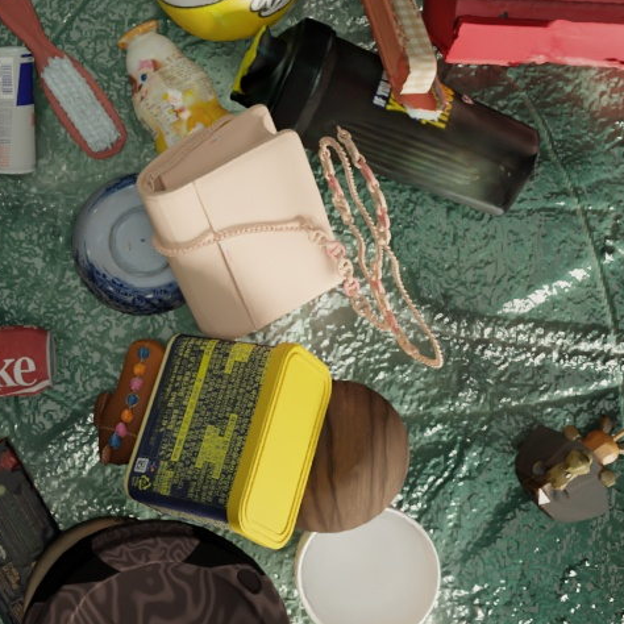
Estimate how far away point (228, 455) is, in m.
0.828
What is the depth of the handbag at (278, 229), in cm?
81.7
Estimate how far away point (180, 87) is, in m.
0.881
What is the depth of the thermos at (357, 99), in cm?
89.4
